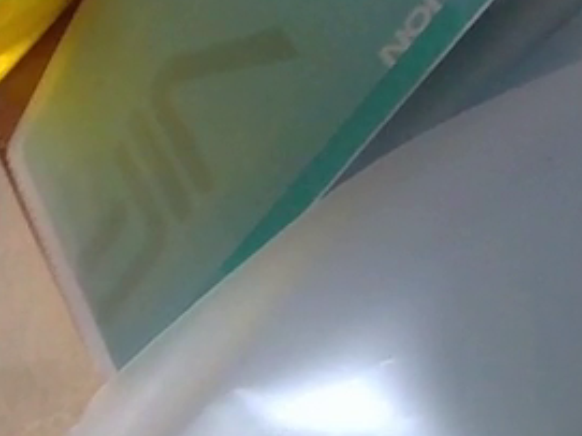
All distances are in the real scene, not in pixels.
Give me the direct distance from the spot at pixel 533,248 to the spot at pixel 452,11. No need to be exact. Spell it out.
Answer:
One inch
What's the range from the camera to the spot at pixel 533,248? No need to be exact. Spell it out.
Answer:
Three inches
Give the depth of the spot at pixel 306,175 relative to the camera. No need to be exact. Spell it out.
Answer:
Four inches
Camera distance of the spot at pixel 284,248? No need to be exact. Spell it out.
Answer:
Four inches
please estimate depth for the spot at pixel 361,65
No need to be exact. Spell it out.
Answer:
Four inches
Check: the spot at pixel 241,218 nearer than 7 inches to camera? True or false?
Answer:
True
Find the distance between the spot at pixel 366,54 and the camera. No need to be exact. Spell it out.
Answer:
Four inches
